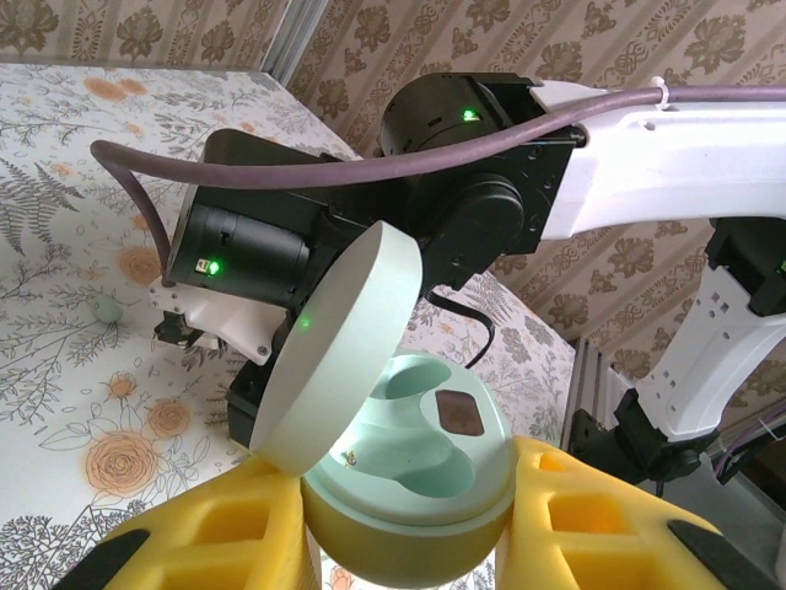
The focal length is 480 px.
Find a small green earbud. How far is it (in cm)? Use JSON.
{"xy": [112, 309], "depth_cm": 35.0}
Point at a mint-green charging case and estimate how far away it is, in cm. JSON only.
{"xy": [418, 472], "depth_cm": 7.9}
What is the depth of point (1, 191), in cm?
37.1
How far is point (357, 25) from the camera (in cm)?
79.6
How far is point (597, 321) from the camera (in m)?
0.81
